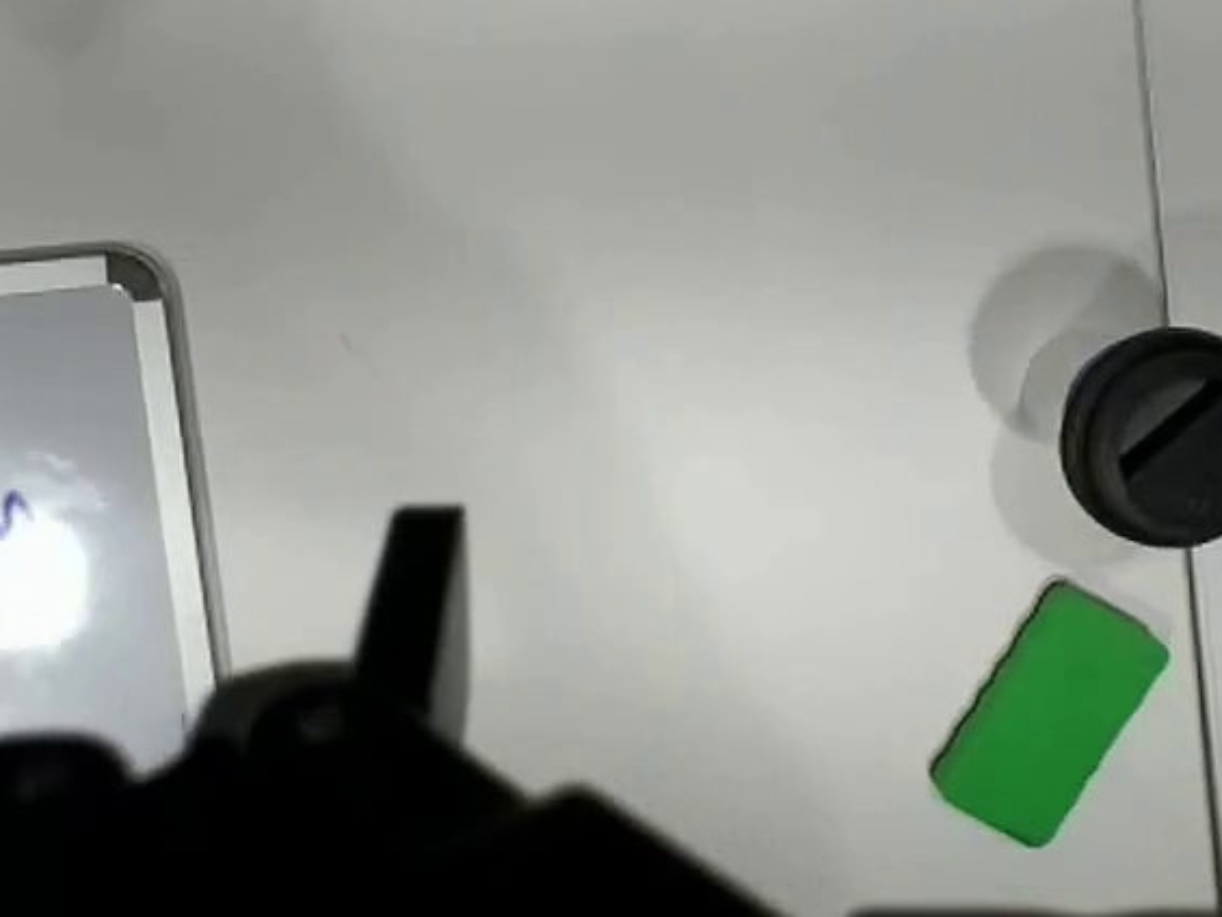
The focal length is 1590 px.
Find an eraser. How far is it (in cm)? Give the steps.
Location: (1054, 714)
Opposite edges: (980, 820), (1117, 607)
Span in pixels = √((1117 - 980)² + (820 - 607)²) = 253 px
True span ≈ 10.5 cm
Distance = focal length × true span / span in pixels = 1590 × 10.5 / 253 = 66.0 cm
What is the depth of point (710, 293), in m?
0.633
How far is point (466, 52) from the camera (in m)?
0.608
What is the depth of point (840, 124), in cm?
62.5
